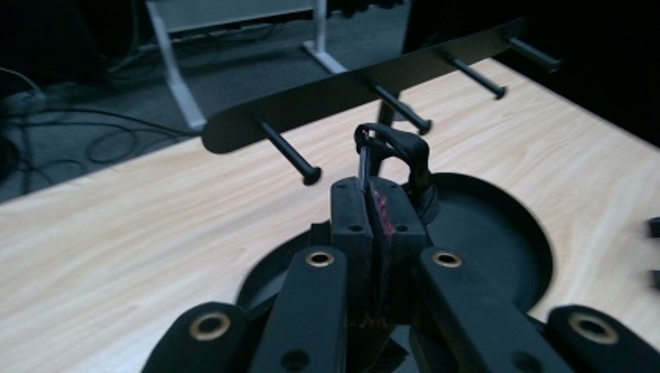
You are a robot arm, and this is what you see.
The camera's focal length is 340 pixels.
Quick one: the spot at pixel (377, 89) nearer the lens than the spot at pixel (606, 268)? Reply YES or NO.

YES.

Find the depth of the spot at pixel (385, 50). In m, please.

1.878 metres.

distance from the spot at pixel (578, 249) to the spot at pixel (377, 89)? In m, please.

0.303 metres.

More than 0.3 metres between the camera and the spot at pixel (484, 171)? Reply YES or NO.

YES.

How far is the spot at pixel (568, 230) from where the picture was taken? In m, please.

0.354 metres.

